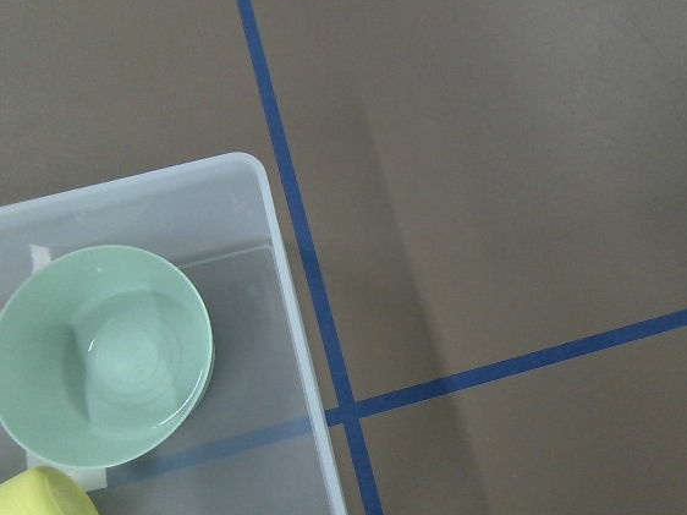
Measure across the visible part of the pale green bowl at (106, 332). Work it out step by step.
True size ~ 12.1 cm
Edges: (106, 246), (106, 466)
Size in pixels = 466 - 246 = 220 px
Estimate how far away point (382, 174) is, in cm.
38.6
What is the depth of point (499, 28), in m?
0.42
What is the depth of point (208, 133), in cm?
39.2
